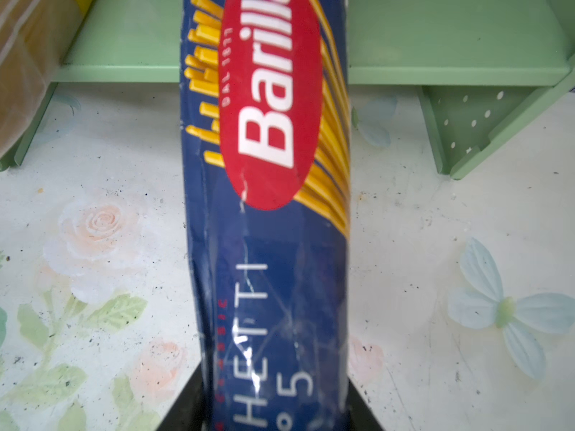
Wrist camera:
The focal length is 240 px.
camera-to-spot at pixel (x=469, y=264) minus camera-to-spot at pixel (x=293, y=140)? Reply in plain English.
By about 17.9 cm.
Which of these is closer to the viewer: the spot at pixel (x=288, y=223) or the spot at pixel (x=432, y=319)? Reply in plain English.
The spot at pixel (x=288, y=223), by the look of it.
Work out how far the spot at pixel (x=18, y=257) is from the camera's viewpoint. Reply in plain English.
Depth: 22.1 cm.
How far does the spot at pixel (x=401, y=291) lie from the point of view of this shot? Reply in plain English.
It's about 23.4 cm away.
